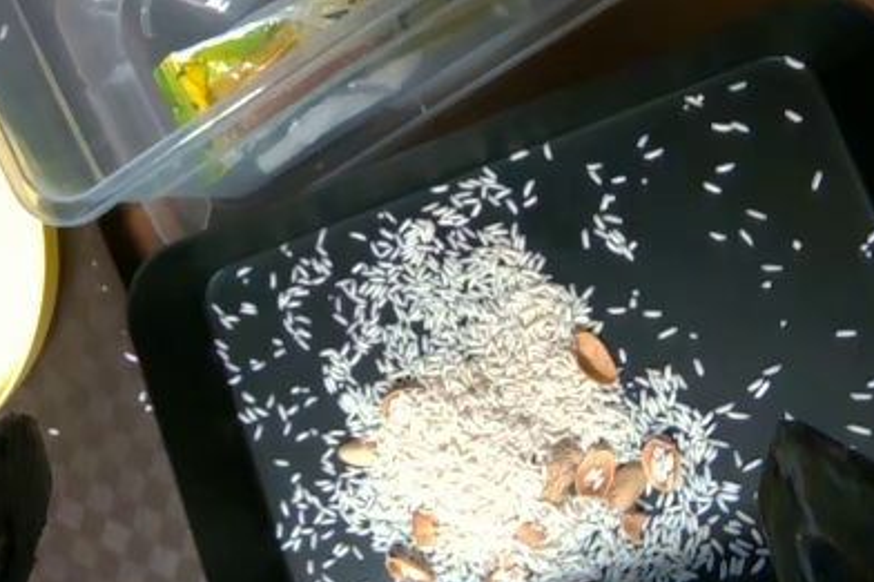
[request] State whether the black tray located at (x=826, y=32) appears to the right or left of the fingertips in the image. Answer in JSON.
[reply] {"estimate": "right"}
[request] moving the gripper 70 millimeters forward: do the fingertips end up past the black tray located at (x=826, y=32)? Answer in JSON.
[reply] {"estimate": false}
